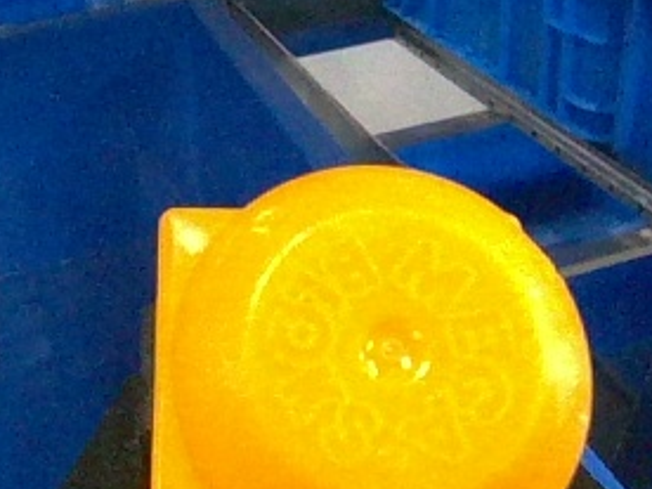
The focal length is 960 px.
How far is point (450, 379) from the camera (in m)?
0.064
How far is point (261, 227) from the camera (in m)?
0.071
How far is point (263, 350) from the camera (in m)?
0.066
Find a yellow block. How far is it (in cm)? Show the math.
Pixel: (374, 369)
Edge pixels: (154, 453), (574, 467)
Size in the image = sqrt((574 - 154)**2 + (467 - 453)**2) = 420 px
Physical size ~ 2.9 cm
Depth = focal length * physical size / size in the image = 960 * 2.9 / 420 = 6.6 cm
